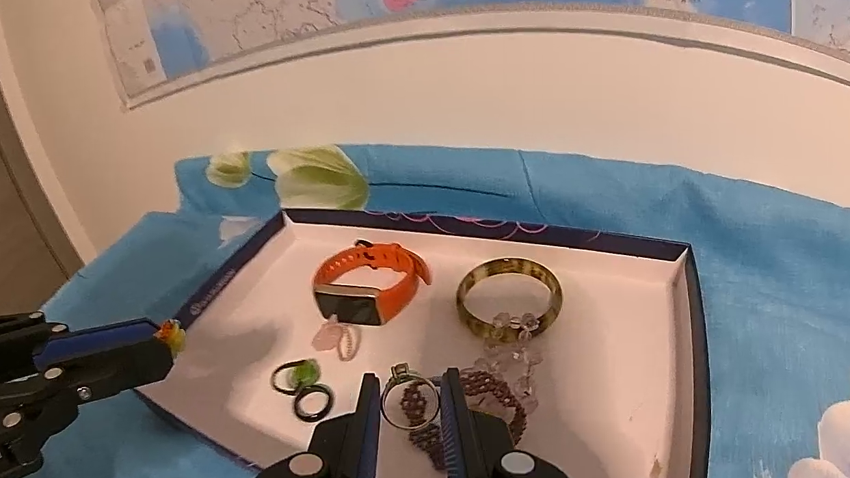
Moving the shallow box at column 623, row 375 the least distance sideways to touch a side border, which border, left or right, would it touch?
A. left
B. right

B

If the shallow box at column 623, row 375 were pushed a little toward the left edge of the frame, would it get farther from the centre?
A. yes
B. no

B

